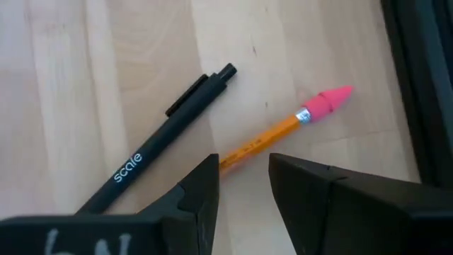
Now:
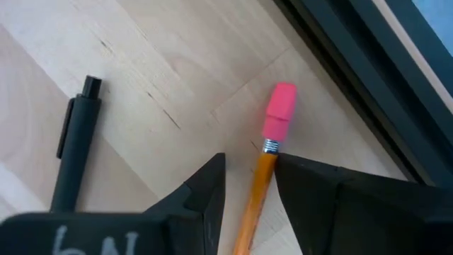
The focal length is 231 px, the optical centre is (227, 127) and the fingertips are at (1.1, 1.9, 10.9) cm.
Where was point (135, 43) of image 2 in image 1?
[278, 62]
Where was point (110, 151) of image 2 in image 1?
[205, 126]
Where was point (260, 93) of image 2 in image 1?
[354, 152]
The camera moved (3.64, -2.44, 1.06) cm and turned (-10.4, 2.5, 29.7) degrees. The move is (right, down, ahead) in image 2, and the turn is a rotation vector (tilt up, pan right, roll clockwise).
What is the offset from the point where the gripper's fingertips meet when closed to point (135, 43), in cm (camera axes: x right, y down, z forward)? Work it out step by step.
Same point in image 1: (278, 62)
Lens distortion: small
Without the rotation = (278, 62) rotated by (10.4, -2.5, -29.7) degrees = (219, 0)
Disparity in x = 219 − 135 = 84 px
Pixels from centre = 219 − 227 = -8 px
Depth = (focal length × move right − pixels from centre × move ahead) ÷ disparity = (231 × 3.64 − (-8) × 1.06) ÷ 84 = (840.84 − (-8.48)) ÷ 84 = 849.32 ÷ 84 = 10.1 cm
Right of the camera = (x − centre x) × depth ÷ focal length = (135 − 227) × 10.1 ÷ 231 = -4.0 cm
Down from the camera = (y − centre y) × depth ÷ focal length = (43 − 127) × 10.1 ÷ 231 = -3.7 cm
From the fingertips = (right, down, depth) − fingertips = (-4.0, -3.7, 10.1) − (1.1, 1.9, 10.9) = (-5.1, -5.6, -0.8) cm
Between the fingers? no
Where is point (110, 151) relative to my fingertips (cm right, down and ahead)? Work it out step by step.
Same point in image 1: (205, 126)
Lens distortion: small
Without the rotation = (205, 126) rotated by (10.4, -2.5, -29.7) degrees = (187, 99)
Disparity in x = 187 − 110 = 77 px
Pixels from centre = 187 − 227 = -40 px
Depth = (focal length × move right − pixels from centre × move ahead) ÷ disparity = (231 × 3.64 − (-40) × 1.06) ÷ 77 = (840.84 − (-42.4)) ÷ 77 = 883.24 ÷ 77 = 11.5 cm
Right of the camera = (x − centre x) × depth ÷ focal length = (110 − 227) × 11.5 ÷ 231 = -5.8 cm
Down from the camera = (y − centre y) × depth ÷ focal length = (151 − 127) × 11.5 ÷ 231 = 1.2 cm
From the fingertips = (right, down, depth) − fingertips = (-5.8, 1.2, 11.5) − (1.1, 1.9, 10.9) = (-6.9, -0.7, 0.6) cm
Between the fingers? no
